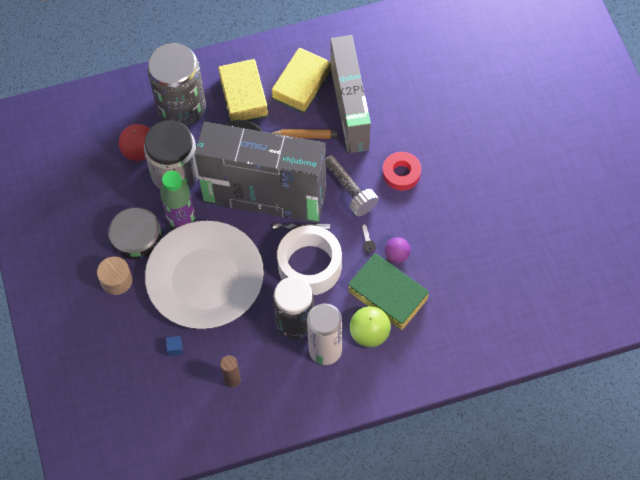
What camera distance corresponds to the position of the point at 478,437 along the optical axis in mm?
2912

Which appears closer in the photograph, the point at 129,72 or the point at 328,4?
the point at 129,72

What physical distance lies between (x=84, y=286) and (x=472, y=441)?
114.8 centimetres

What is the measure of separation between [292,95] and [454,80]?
29.3 centimetres

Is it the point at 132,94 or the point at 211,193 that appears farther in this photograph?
the point at 132,94

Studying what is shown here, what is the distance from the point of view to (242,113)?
2.220 m

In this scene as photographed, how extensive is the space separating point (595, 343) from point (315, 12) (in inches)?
64.76

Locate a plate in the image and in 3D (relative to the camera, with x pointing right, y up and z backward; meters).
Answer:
[204, 274], at (-0.191, -0.057, -2.116)

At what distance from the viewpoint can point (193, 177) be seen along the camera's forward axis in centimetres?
216.7

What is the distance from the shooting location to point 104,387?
80.18 inches

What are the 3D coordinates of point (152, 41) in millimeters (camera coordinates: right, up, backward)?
(-445, 528, -3400)

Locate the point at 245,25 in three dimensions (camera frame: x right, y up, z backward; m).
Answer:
(-0.199, 0.573, -3.418)

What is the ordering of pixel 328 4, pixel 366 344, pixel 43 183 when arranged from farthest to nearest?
pixel 328 4 > pixel 43 183 > pixel 366 344

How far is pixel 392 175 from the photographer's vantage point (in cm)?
217.5

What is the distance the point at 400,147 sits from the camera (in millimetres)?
2221

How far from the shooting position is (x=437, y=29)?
2.328m

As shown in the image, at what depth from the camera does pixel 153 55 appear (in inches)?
84.27

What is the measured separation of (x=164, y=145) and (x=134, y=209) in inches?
4.83
